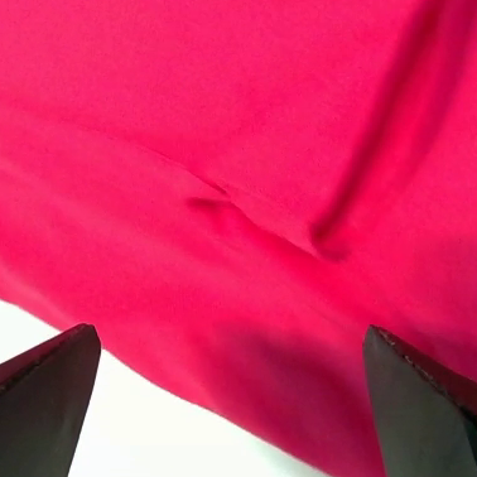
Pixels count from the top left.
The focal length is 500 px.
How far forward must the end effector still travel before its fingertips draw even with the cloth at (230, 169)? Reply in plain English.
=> Looking down the gripper's axis, the fingertips are behind the cloth at (230, 169) by 9.2 cm.
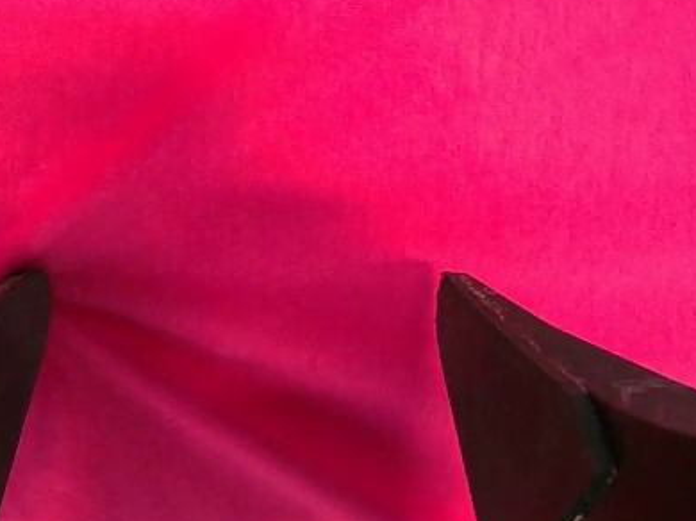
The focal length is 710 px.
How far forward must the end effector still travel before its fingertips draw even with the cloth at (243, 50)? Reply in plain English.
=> Looking down the gripper's axis, the fingertips are behind the cloth at (243, 50) by 3.2 cm.
